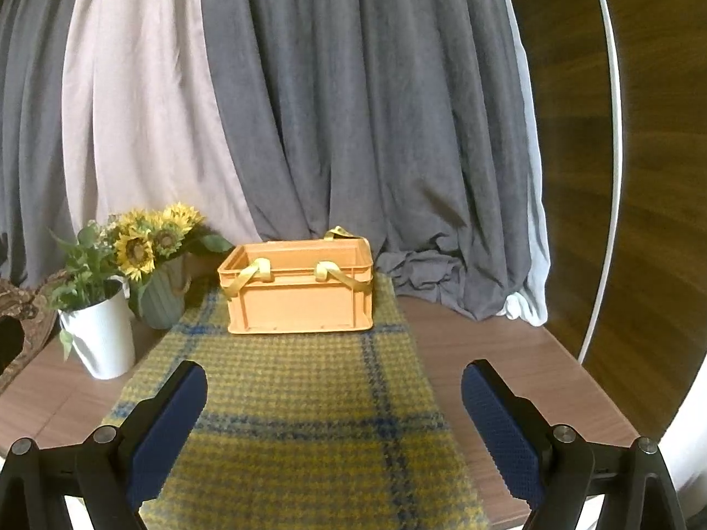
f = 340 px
(1) What would you say the width of the orange crate at (301, 290) is in mm? A rough figure will do. Write numbers in words.
Solution: two hundred ninety-two millimetres
(2) distance camera the bench at (510, 361)
Answer in mm. A rough figure will do. Write numbers in words.
Solution: five hundred forty-two millimetres
(3) Which object lies further away from the lens, the yellow plaid blanket at (296, 438) or the orange crate at (301, 290)?
Solution: the orange crate
(4) Straight-line distance, the bench at (510, 361) to the orange crate at (301, 290) in mm? A rough figure will do. Write numbers in words.
Solution: four hundred fifteen millimetres
